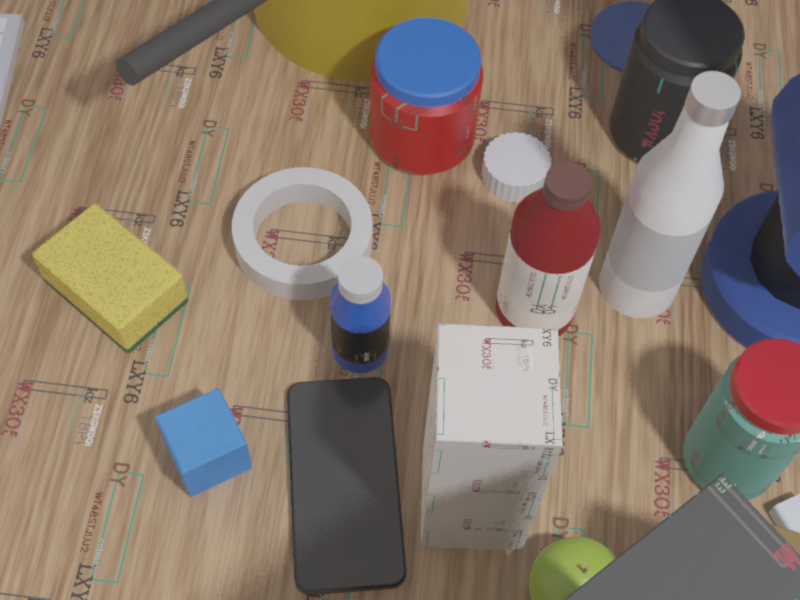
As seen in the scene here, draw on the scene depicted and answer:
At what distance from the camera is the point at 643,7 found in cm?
104.8

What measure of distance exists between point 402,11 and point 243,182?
0.188m

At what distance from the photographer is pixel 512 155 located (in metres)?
0.937

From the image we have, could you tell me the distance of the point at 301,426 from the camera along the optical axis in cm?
82.8

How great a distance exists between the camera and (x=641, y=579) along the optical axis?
47.7 centimetres

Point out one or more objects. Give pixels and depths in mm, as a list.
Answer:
- phone (344, 487): 806 mm
- sponge (111, 277): 848 mm

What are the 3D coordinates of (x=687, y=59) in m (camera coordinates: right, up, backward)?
(0.212, 0.177, -0.855)

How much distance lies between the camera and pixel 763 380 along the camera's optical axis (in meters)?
0.722

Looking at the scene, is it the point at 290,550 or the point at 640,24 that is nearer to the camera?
the point at 290,550

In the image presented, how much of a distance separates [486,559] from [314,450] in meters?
0.141

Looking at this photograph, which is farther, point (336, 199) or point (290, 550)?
point (336, 199)

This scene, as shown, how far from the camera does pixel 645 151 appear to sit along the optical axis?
3.095 feet

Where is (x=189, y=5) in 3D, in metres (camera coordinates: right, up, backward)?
(-0.188, 0.263, -1.038)

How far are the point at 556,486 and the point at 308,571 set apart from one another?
0.604 ft

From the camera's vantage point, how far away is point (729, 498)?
0.496 metres

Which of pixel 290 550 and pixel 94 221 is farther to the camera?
pixel 94 221

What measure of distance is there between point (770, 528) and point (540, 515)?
0.329 metres

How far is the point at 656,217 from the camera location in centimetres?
78.0
